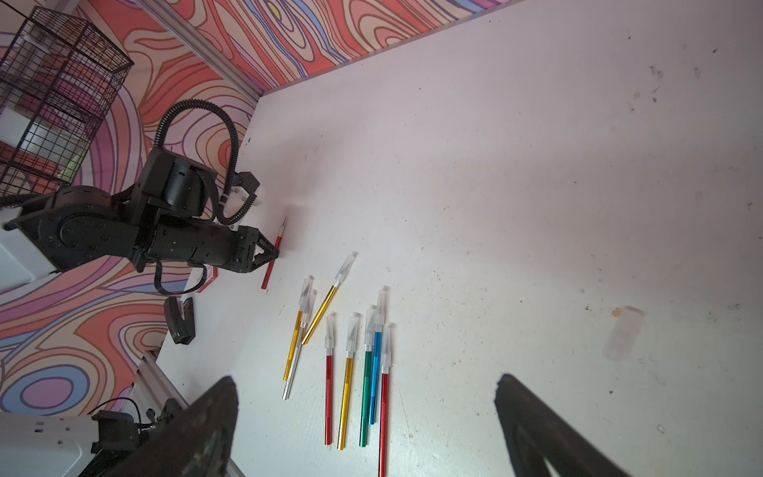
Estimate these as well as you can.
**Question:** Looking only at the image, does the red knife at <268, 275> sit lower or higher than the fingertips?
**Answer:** higher

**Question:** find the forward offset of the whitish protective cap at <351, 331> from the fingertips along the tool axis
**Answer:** approx. 206 mm

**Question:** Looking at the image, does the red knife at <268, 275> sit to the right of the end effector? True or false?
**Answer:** false

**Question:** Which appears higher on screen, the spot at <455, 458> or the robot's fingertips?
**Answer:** the robot's fingertips

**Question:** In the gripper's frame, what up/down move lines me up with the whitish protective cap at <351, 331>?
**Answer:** down: 176 mm

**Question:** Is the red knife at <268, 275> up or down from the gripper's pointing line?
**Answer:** down

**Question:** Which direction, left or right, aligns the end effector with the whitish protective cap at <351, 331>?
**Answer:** left

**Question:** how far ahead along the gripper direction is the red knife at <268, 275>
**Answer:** approx. 355 mm

